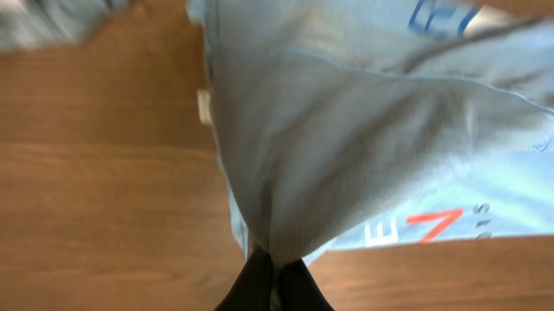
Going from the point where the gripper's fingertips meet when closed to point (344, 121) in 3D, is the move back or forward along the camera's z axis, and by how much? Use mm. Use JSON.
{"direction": "forward", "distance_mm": 107}

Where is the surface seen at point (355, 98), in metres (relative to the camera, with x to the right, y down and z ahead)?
(0.055, -0.041, 0.200)

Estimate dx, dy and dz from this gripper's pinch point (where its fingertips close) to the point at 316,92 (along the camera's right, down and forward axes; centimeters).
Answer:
(2.8, -7.9, 10.4)

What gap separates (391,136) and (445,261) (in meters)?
0.204

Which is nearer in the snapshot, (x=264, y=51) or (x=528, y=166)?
(x=264, y=51)

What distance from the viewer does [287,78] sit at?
0.649 ft

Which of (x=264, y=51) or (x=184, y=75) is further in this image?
(x=184, y=75)

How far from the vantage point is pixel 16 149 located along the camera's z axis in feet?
0.886

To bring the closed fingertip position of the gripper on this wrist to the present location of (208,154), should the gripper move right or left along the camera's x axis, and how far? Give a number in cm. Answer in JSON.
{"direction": "left", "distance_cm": 6.5}

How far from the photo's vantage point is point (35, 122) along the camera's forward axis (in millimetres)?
259

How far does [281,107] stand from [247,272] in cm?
14.5

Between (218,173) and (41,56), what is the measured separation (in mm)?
179

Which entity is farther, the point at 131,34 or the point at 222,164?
the point at 222,164

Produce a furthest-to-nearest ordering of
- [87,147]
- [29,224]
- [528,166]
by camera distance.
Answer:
[29,224] > [87,147] > [528,166]

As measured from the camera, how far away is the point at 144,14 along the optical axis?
220mm

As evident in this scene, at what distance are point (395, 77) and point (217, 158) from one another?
0.168 metres

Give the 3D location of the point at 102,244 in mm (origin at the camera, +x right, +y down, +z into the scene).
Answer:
(-198, 99, 315)

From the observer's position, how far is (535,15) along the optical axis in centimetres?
21.5

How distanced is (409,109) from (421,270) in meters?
0.218

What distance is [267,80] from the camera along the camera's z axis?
0.199 metres

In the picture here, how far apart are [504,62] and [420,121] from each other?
6.8 cm

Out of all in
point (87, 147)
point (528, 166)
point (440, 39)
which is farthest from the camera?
point (87, 147)

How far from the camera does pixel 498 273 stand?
322 mm

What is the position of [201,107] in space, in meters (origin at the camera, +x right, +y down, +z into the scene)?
(-0.068, -0.043, 0.250)

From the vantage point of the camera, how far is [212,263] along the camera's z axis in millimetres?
323

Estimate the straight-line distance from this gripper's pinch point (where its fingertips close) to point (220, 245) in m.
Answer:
0.236

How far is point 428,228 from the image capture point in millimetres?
293
